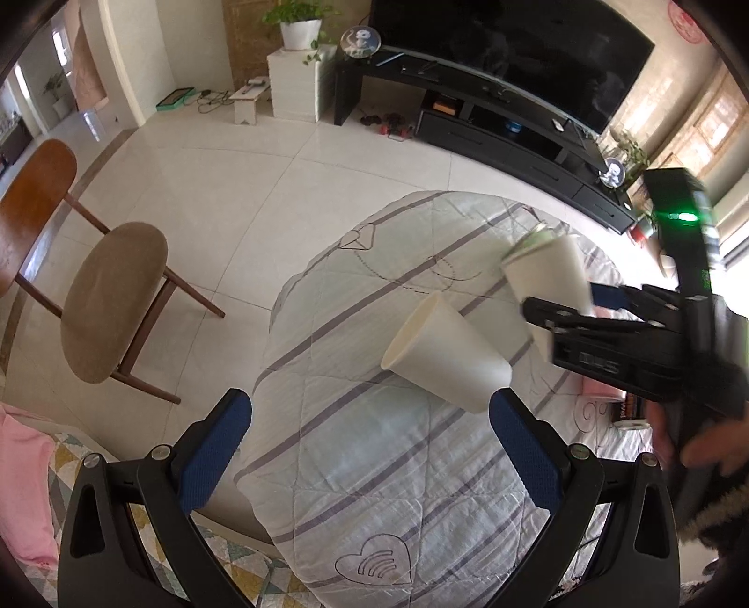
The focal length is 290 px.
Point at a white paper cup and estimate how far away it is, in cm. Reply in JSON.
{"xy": [438, 351], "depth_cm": 19.0}
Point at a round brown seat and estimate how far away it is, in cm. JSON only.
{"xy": [139, 248], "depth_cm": 55.8}
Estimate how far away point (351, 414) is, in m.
0.22
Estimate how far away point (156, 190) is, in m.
1.16
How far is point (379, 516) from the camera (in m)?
0.19
